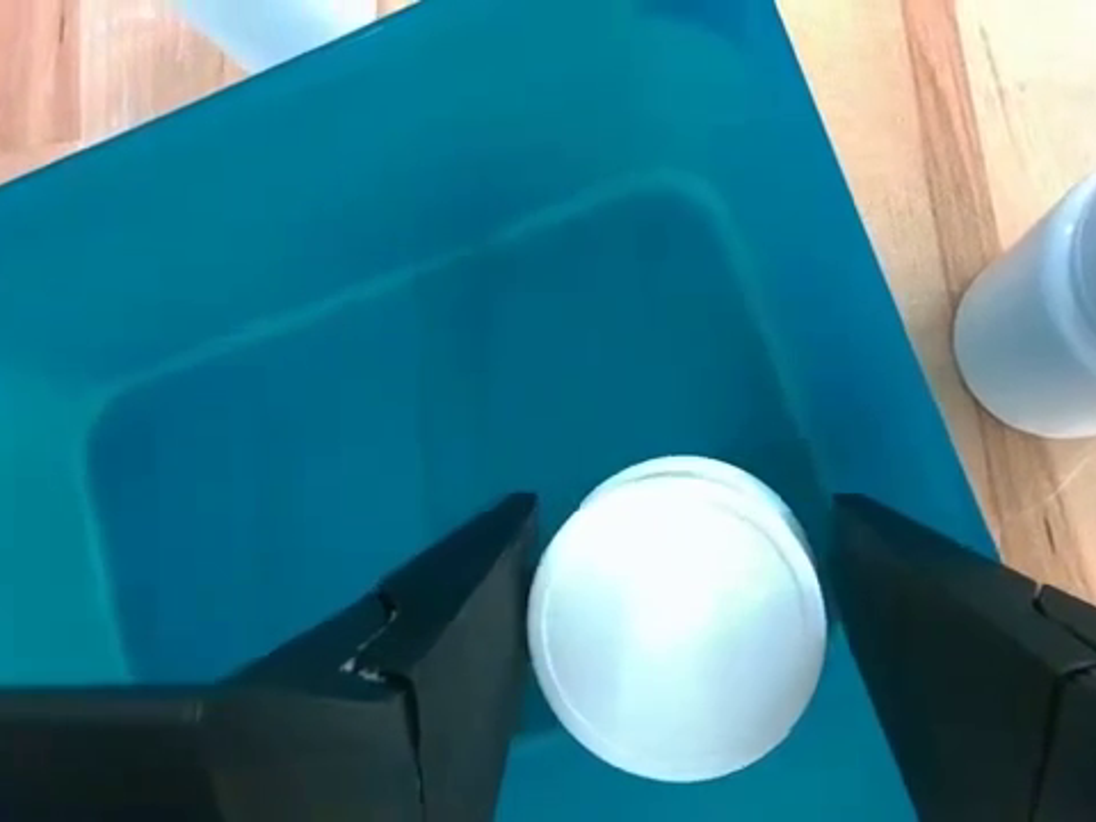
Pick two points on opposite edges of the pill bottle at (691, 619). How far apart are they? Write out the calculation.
Actual size ≈ 3.6 cm
Edges: (528, 619), (827, 619)
Size in pixels = 827 - 528 = 299 px
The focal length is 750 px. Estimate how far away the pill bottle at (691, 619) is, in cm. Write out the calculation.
Distance from the camera = focal length · actual size / size in pixels = 750 · 3.6 / 299 = 9.0 cm
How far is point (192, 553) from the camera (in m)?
0.176
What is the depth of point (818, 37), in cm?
16.9
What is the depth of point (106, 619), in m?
0.175
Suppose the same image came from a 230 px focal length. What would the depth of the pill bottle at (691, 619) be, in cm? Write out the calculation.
Distance from the camera = focal length · actual size / size in pixels = 230 · 3.6 / 299 = 2.8 cm
